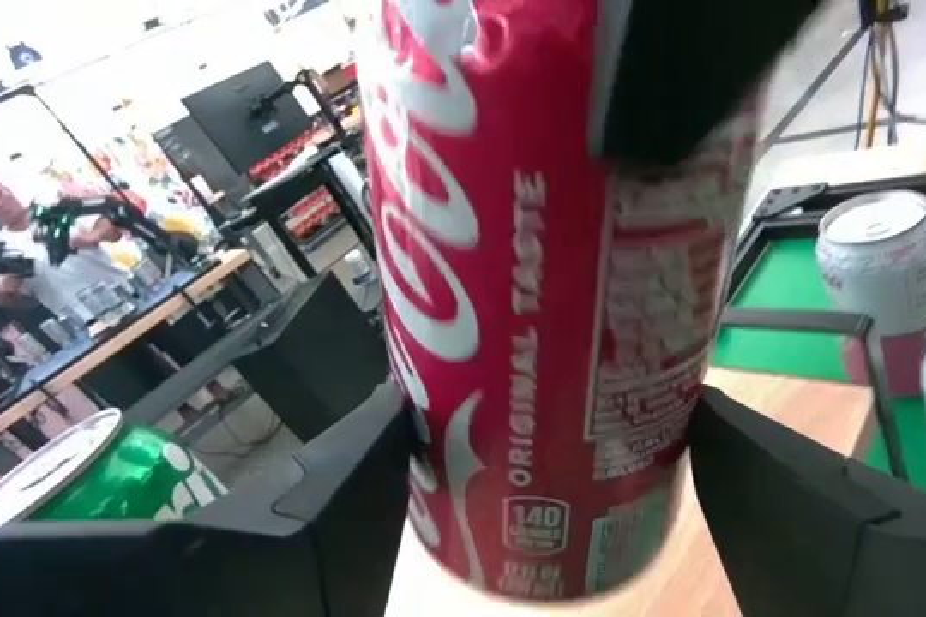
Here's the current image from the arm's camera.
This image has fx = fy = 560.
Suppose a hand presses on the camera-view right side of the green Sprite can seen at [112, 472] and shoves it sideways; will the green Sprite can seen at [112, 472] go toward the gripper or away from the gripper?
away from the gripper
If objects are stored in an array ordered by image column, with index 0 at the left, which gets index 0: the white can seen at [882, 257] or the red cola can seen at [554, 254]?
the red cola can
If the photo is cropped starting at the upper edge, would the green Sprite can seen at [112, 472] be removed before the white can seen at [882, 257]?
no
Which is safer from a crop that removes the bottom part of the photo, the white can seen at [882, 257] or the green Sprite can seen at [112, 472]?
the white can
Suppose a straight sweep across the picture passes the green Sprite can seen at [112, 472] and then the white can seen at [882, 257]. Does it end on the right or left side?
right
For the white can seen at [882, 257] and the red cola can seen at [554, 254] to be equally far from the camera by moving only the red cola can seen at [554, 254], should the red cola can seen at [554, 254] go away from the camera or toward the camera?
away from the camera
